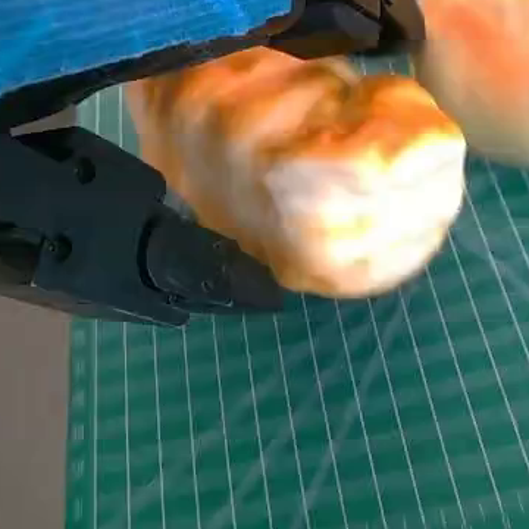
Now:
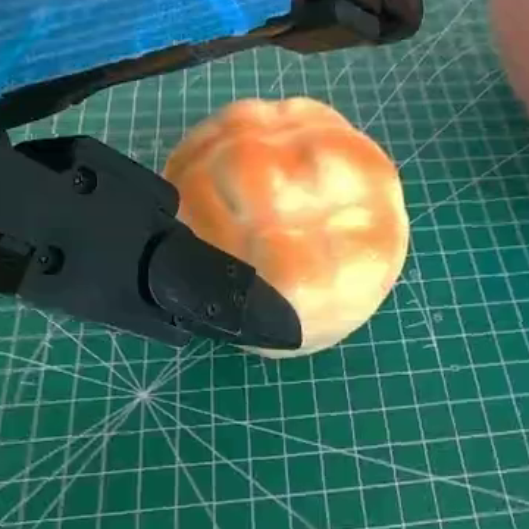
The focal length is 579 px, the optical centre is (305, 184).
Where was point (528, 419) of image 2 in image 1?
out of view
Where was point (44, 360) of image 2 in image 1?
hidden
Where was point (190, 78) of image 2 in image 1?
out of view
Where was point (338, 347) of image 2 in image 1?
out of view
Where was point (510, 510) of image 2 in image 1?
out of view
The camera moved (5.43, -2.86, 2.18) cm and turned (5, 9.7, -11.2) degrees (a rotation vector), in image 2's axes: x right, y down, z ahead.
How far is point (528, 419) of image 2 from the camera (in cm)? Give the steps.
Same point in image 1: out of view, so can't triangulate
Depth by eye ≈ 16.7 cm
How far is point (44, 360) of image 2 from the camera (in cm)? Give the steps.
Same point in image 1: hidden, so can't triangulate
Depth by eye ≈ 16.7 cm
